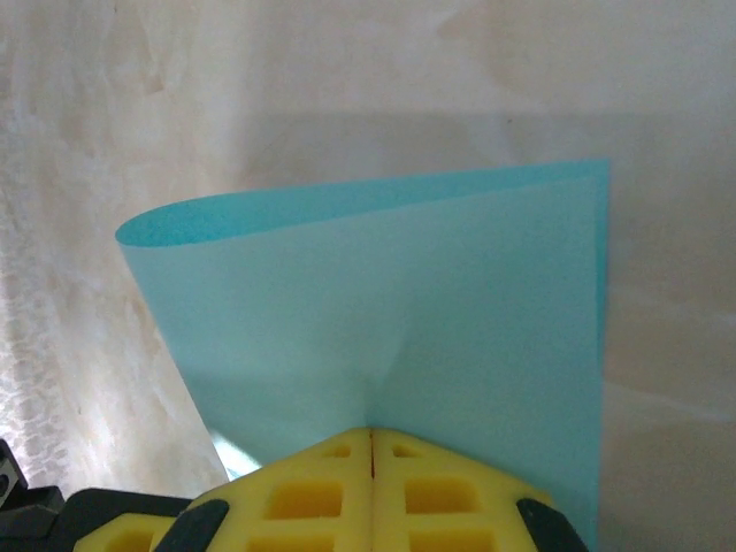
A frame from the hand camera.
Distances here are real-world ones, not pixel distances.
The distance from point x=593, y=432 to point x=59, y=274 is 23.3 cm.
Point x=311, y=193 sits 9.0 cm from the camera.
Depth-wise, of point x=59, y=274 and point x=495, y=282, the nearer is point x=495, y=282.
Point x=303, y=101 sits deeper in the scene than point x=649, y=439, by 3.0 cm.
